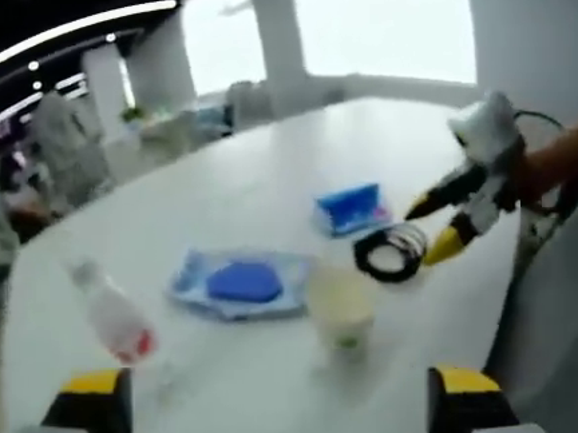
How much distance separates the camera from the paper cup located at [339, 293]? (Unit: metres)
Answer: approximately 0.273 m
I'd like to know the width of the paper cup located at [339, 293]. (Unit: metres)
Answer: approximately 0.058 m
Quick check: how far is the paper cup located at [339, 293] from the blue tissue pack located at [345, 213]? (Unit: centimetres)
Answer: approximately 26.4 cm
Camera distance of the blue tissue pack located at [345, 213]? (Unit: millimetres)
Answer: approximately 502 mm
